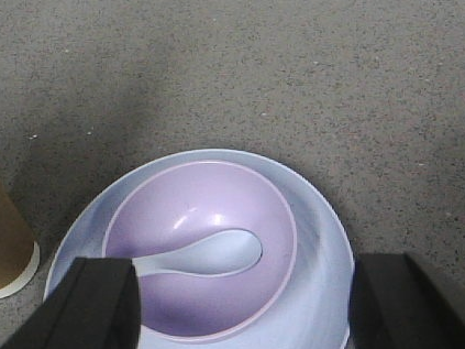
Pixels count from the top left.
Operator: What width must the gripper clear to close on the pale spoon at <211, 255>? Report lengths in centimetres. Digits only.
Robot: 2.6
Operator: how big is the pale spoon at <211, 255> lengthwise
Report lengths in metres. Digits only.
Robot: 0.087
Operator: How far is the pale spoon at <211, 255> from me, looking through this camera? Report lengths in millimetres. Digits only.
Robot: 415
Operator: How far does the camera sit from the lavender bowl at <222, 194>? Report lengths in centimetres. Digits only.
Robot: 41.9
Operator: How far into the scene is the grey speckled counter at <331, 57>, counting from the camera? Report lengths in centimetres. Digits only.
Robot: 54.0
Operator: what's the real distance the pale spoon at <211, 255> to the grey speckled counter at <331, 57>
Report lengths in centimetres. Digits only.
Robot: 23.9
